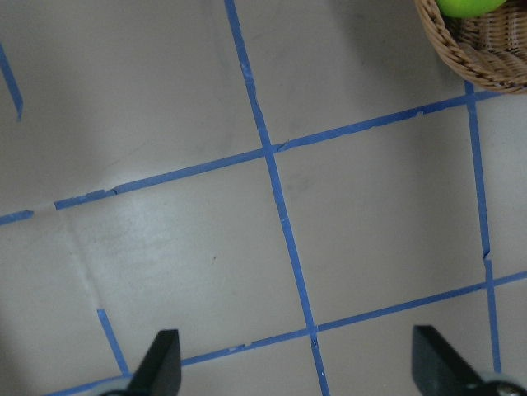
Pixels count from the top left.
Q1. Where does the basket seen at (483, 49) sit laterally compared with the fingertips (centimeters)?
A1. 21.9 cm right

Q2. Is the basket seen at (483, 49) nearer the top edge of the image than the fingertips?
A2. yes

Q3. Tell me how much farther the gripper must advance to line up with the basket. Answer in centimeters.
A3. 26.8 cm

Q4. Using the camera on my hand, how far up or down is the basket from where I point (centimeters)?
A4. 18.7 cm up

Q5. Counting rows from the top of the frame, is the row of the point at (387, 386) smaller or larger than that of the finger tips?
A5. larger

